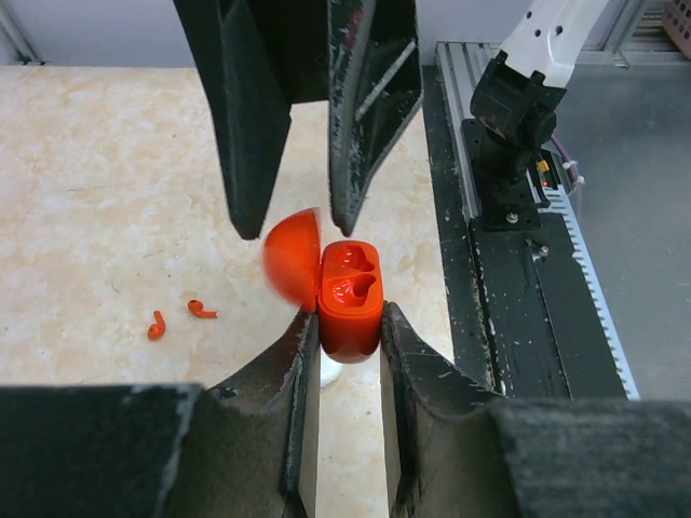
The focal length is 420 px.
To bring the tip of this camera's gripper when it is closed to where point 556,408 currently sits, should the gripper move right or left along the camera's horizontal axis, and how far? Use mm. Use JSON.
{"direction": "right", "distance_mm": 16}

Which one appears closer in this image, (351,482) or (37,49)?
(351,482)

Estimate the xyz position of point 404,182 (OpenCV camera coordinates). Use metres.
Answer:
(0.069, -0.099, 0.547)

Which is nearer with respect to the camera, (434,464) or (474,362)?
(434,464)

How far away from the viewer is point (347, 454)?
0.366 metres

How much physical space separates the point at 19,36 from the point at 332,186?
889 mm

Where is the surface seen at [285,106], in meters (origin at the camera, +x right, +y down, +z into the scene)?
(-0.027, -0.064, 0.175)

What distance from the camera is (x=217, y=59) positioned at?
5.12 inches

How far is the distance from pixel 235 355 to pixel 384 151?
31.9 cm

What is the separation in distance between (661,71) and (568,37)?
437 mm

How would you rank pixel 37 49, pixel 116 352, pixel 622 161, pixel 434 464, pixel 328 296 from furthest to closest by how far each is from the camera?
1. pixel 37 49
2. pixel 622 161
3. pixel 116 352
4. pixel 328 296
5. pixel 434 464

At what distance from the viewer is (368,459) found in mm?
364

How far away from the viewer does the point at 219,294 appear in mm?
453

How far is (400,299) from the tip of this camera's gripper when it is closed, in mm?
308

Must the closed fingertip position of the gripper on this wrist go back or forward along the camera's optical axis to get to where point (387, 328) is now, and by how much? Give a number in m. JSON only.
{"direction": "back", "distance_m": 0.028}

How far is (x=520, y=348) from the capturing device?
0.421m

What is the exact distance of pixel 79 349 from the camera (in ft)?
1.367

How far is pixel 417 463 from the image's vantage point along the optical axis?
7.2 cm

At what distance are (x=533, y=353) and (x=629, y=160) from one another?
13.34 inches

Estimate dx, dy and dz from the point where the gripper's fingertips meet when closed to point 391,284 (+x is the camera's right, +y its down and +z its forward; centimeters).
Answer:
(4.3, 0.8, 31.3)

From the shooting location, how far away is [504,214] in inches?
19.83

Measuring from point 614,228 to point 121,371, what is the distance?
568 mm

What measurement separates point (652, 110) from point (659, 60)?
0.472ft

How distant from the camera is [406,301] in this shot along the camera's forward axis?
0.451m

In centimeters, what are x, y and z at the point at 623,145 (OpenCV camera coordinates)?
(38.2, -16.1, 58.6)

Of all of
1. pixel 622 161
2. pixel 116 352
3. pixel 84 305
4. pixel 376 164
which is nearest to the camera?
pixel 376 164

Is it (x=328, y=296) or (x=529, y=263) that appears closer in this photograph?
(x=328, y=296)
